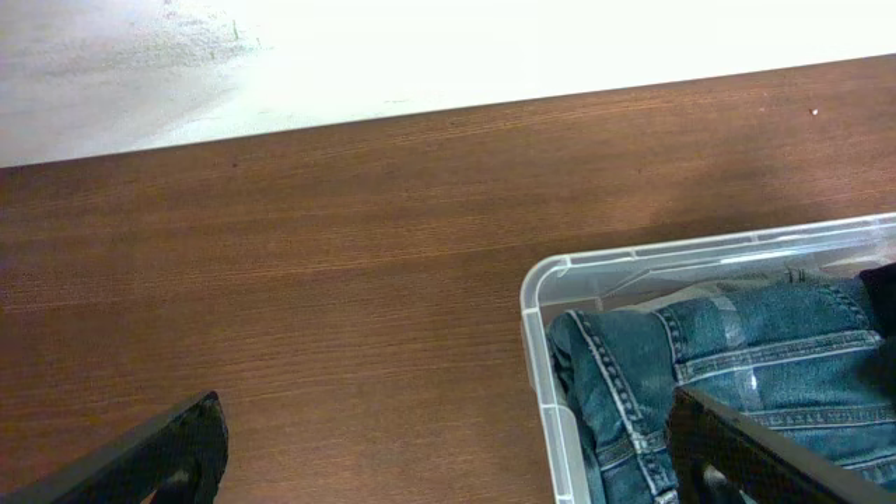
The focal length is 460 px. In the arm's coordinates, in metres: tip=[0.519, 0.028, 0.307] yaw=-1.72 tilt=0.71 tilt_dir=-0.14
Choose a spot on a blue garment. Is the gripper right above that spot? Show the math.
Blue garment: pixel (773, 345)
Where the gripper would land: (447, 382)
Gap right in the image ~ 0.222 m
Gap up in the image ~ 0.027 m
Image right, in the arm's axes = (cos(yaw), sin(yaw)) = (cos(-1.72), sin(-1.72)) = (-0.149, -0.989)
Image up, in the arm's axes = (-sin(yaw), cos(yaw)) = (0.989, -0.149)
Move = gap right * image right + gap up * image up = 0.222 * (-0.149, -0.989) + 0.027 * (0.989, -0.149) = (-0.006, -0.224) m
Target = tip + move = (0.519, 0.028) + (-0.006, -0.224) = (0.513, -0.196) m
Length of the move = sqrt((-0.006)**2 + (-0.224)**2) = 0.224 m
Lined up (within 0.02 m)? 0.224 >= 0.02, so no
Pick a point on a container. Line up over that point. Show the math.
Container: pixel (598, 280)
Where the gripper would land: (447, 382)
Gap right in the image ~ 0.110 m
Gap up in the image ~ 0.074 m
Image right, in the arm's axes = (cos(yaw), sin(yaw)) = (cos(-1.72), sin(-1.72)) = (-0.149, -0.989)
Image up, in the arm's axes = (-sin(yaw), cos(yaw)) = (0.989, -0.149)
Move = gap right * image right + gap up * image up = 0.110 * (-0.149, -0.989) + 0.074 * (0.989, -0.149) = (0.057, -0.120) m
Target = tip + move = (0.519, 0.028) + (0.057, -0.120) = (0.576, -0.092) m
Length of the move = sqrt(0.057**2 + (-0.120)**2) = 0.133 m
Lined up before the move (within 0.02 m)? 0.133 >= 0.02, so no
